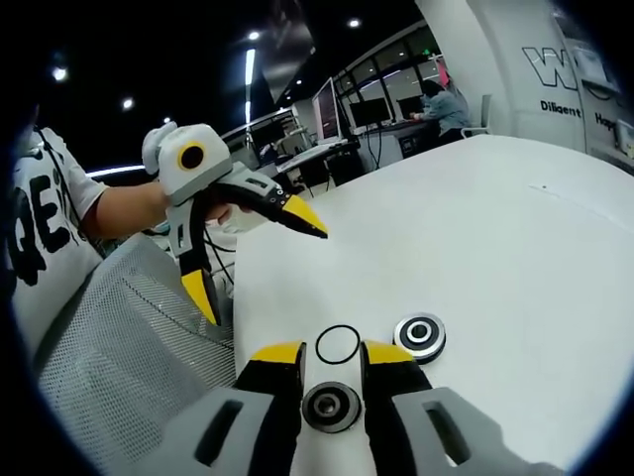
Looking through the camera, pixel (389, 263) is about 248 mm away.
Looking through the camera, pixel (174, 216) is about 167 mm away.
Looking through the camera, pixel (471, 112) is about 1447 mm away.
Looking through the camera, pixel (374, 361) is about 76 mm away.
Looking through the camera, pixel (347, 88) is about 3657 mm away.
